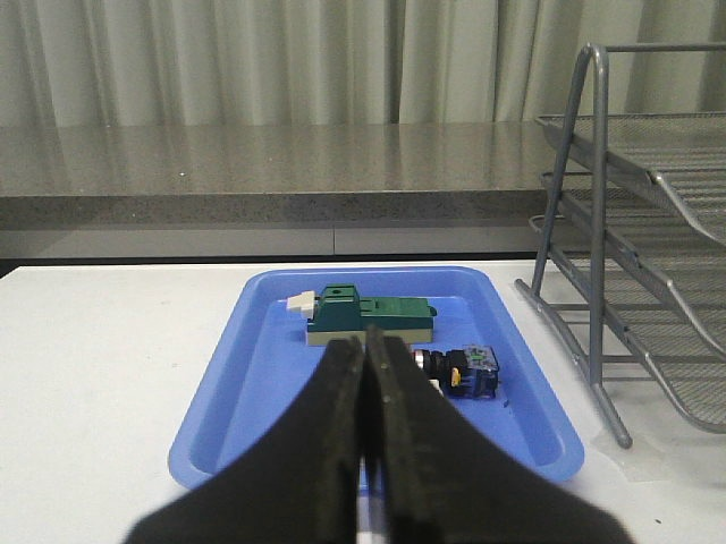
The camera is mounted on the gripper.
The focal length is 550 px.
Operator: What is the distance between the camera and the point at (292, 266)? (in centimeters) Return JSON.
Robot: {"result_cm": 71.7}
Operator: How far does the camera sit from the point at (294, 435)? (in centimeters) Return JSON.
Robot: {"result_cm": 7.7}
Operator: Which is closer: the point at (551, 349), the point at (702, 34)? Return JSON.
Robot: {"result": "point at (551, 349)"}
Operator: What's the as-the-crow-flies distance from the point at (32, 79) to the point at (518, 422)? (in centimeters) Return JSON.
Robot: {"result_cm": 129.8}
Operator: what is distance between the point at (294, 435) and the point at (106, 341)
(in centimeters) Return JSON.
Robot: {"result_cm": 53.3}
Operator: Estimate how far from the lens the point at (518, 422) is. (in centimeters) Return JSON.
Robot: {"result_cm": 41.6}
